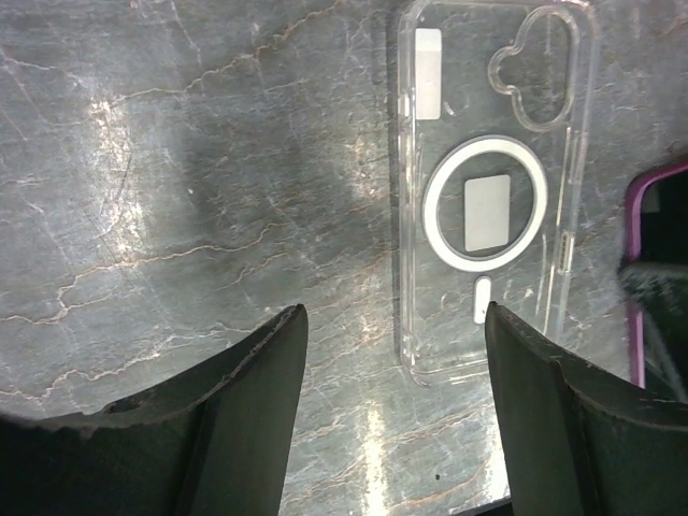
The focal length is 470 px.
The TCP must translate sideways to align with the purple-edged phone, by 140 mm to the right.
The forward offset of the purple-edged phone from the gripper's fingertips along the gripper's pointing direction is 83 mm.
